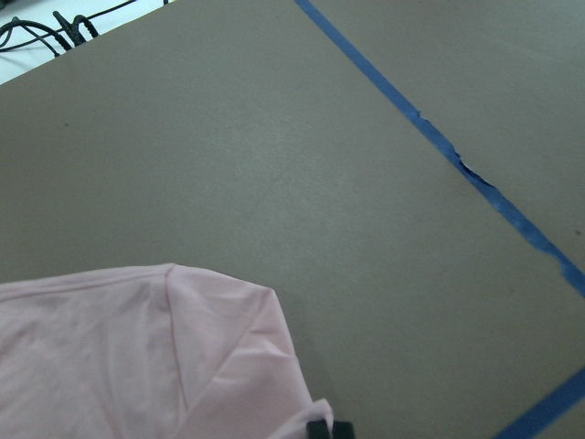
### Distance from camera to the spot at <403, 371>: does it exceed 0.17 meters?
Yes

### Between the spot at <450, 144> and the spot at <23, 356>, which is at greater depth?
The spot at <450, 144> is further away.

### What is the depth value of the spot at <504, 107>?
I'd estimate 0.289 meters.

